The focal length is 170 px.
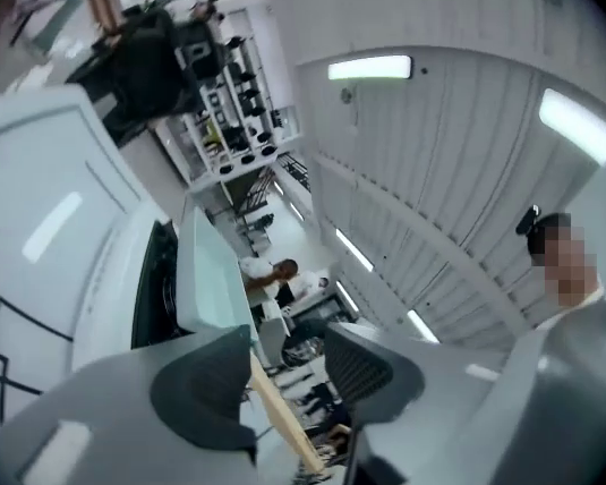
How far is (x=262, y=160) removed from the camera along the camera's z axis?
2988 millimetres

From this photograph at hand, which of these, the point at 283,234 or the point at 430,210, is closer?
the point at 430,210

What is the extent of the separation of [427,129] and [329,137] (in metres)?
2.08

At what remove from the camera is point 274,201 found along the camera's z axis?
16.405 ft

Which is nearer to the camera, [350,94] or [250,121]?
[350,94]

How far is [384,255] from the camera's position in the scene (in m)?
3.38

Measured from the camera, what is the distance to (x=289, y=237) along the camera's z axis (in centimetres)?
518.2

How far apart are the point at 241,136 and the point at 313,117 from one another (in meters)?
1.60

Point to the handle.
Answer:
(276, 409)

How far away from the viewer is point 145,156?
153.6cm

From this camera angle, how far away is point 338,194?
3.96 m

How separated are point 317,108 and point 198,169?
8.750ft

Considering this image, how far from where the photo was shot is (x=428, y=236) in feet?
6.53

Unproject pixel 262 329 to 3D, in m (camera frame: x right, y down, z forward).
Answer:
(-0.423, 0.922, 1.659)

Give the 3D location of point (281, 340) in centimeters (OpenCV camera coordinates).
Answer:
(-19.0, 91.0, 144.3)

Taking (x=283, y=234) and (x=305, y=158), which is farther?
(x=283, y=234)

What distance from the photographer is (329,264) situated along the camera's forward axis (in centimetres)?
504.6

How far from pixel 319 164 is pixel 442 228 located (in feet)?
10.06
